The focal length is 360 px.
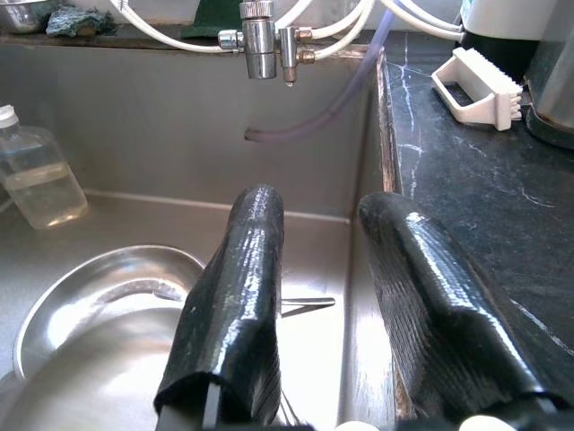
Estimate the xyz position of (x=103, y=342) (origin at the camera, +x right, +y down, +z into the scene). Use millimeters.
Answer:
(-183, 136, 356)

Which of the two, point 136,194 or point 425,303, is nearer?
point 425,303

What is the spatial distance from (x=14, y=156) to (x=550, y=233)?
535 millimetres

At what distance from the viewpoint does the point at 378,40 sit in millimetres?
325

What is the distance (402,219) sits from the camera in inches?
2.98

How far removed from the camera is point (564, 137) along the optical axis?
0.187 metres

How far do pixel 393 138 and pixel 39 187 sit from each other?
1.521 ft

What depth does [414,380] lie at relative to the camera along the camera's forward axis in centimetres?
6.9

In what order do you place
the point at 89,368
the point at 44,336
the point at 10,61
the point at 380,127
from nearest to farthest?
the point at 380,127 < the point at 89,368 < the point at 44,336 < the point at 10,61

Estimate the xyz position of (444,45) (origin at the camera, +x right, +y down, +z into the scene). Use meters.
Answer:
(0.146, -0.150, 0.331)

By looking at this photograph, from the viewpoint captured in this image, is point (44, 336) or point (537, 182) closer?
point (537, 182)

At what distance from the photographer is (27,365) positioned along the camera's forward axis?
0.318 metres

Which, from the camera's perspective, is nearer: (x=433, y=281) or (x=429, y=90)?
(x=433, y=281)

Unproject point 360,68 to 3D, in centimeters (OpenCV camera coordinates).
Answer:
(7.1, -13.3, 34.5)

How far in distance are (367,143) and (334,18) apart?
14.1cm

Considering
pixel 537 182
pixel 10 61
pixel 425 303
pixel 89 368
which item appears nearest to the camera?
pixel 425 303

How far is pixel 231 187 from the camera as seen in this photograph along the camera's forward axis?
0.480 meters

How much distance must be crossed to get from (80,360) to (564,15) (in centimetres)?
46.7

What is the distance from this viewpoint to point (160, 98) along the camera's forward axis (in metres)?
0.424

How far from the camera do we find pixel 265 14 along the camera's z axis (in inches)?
9.85

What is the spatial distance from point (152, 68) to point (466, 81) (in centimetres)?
32.9

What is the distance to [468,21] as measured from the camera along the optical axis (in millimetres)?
273

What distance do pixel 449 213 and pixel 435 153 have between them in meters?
0.050
